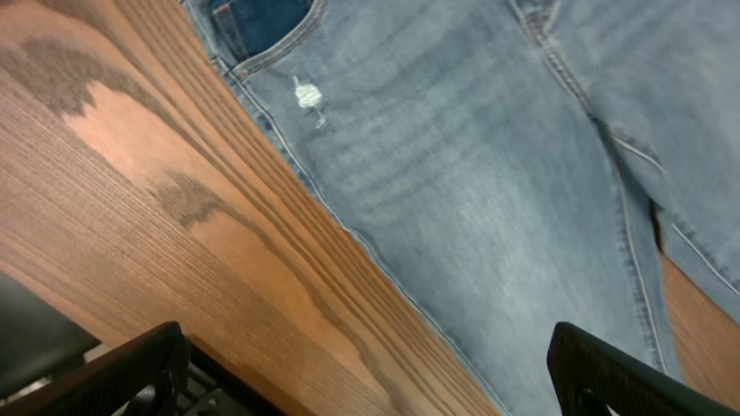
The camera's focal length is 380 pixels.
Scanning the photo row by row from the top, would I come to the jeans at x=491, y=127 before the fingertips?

Yes.

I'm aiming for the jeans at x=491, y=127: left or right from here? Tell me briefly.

The jeans? right.

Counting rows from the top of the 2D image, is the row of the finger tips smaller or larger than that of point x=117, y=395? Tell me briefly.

The row number is smaller for the finger tips.

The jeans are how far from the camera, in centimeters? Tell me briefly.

31.1 centimeters from the camera.

